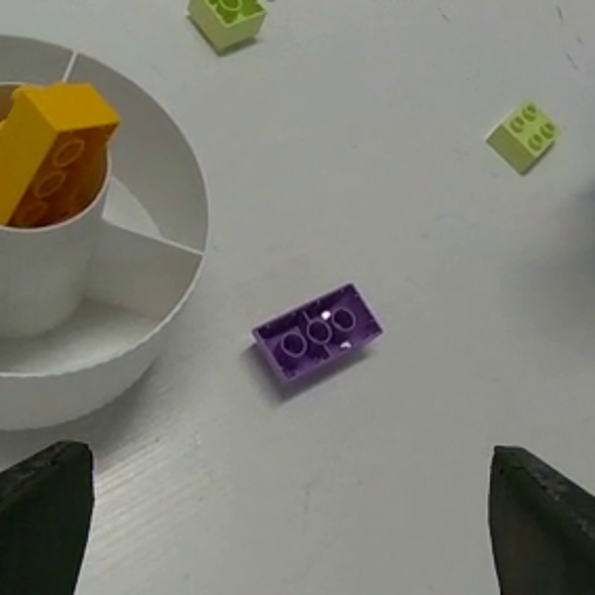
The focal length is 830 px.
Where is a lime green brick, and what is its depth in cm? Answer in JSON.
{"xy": [526, 133], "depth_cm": 52.6}
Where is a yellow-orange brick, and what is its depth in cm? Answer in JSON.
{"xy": [40, 175], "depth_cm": 28.7}
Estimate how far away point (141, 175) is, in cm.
36.7
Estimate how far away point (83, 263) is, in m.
0.32
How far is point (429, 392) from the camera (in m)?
0.45
